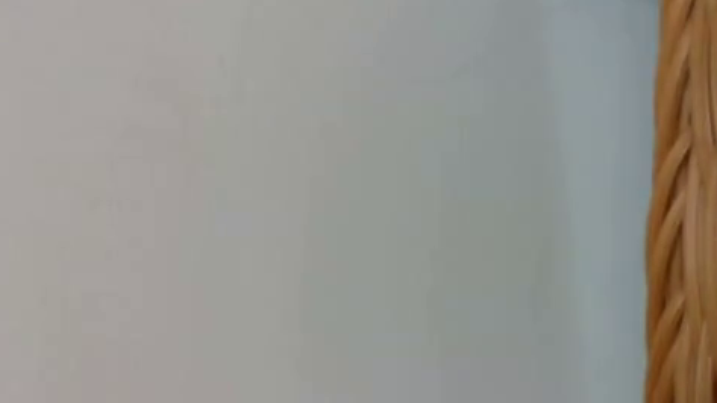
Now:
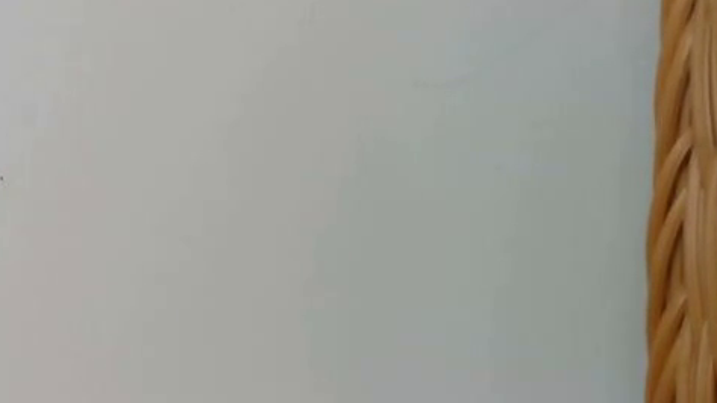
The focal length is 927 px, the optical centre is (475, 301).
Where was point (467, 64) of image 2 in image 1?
out of view
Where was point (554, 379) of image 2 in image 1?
[203, 348]
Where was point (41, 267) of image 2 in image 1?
out of view
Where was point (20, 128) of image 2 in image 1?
out of view
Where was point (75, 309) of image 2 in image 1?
out of view
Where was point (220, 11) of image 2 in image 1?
out of view
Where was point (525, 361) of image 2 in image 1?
[160, 334]
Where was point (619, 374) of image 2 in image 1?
[287, 328]
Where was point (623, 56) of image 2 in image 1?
out of view
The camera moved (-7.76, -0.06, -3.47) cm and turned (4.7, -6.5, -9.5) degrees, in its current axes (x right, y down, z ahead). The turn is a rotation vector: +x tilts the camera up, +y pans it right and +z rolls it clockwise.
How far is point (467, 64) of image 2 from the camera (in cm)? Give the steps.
In image 1: out of view, so can't triangulate
Estimated depth ≈ 30.0 cm
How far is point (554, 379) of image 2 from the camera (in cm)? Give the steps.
In image 1: (203, 348)
Lens distortion: small
With the camera's turn undone = (203, 348) rotated by (-4.7, 6.5, 9.5) degrees = (302, 386)
Shift in x = 302 - 554 = -252 px
Pixels from centre = 302 - 475 = -173 px
Depth = (focal length × move right - pixels from centre × move ahead) / shift = (927 × (-7.76) - (-173) × (-3.47)) / (-252) = (-7193.52 - 600.31) / (-252) = -7793.83 / (-252) = 30.9 cm
